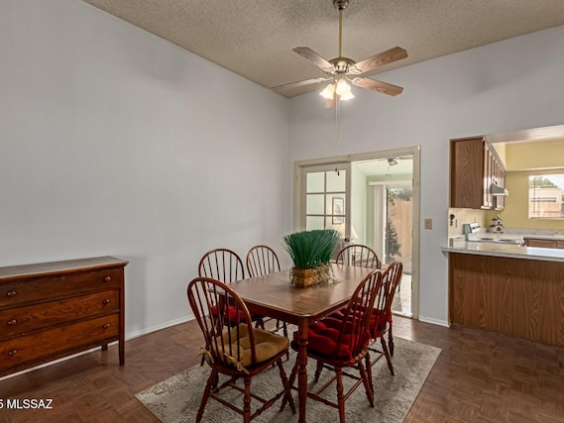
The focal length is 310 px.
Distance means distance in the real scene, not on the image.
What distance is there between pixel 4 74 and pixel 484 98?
422 cm

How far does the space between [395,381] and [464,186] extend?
222 cm

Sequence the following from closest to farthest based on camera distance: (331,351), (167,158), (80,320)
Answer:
1. (331,351)
2. (80,320)
3. (167,158)

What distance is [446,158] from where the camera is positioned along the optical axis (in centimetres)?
345

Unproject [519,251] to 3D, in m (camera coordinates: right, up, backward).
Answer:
(2.36, -0.39, -3.09)

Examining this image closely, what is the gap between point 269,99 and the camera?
456cm

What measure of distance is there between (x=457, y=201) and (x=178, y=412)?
3287mm

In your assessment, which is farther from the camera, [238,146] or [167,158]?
[238,146]

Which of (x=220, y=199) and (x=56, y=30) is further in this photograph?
(x=220, y=199)

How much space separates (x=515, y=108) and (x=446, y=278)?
6.11ft

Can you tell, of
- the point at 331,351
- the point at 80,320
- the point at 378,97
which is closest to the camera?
the point at 331,351

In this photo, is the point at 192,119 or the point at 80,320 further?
the point at 192,119

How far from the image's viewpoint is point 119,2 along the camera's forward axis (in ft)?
8.85

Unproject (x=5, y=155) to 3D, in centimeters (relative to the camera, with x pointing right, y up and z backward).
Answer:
(-204, 42, -232)

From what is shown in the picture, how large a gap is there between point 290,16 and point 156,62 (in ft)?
4.77

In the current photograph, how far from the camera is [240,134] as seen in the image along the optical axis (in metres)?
4.15

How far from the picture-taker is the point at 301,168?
192 inches

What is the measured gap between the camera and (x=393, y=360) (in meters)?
2.65

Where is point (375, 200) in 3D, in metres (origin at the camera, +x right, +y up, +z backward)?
(2.07, 0.24, -6.94)

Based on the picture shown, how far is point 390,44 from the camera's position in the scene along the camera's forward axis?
3.23m

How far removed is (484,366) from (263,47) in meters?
3.62

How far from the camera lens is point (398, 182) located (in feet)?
21.5

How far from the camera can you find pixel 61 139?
2598 mm
